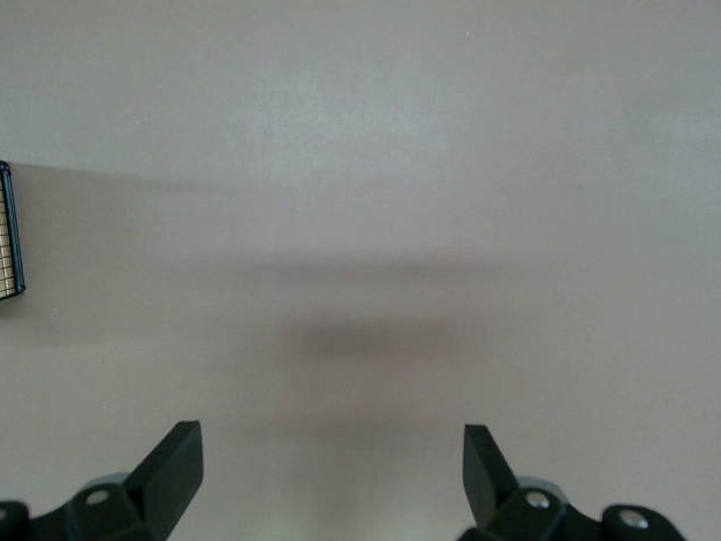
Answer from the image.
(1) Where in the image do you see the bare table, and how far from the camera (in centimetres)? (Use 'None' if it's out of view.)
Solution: x=364, y=226, 53.8 centimeters
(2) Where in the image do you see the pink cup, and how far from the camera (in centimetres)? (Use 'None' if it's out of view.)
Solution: None
